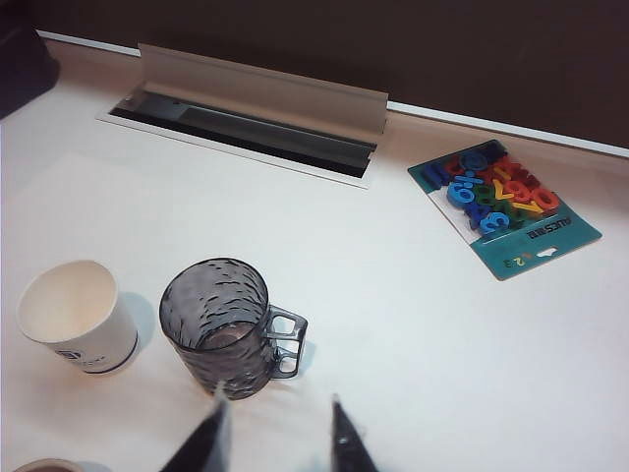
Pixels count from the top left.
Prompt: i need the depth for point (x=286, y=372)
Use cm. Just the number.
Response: 38.1

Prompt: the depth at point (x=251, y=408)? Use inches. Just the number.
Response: 14.4

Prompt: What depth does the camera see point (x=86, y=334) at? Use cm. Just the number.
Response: 32.1

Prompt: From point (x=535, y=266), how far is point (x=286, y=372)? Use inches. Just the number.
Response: 10.5

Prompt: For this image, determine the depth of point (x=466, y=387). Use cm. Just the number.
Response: 37.4

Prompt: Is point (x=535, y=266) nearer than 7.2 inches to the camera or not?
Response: no

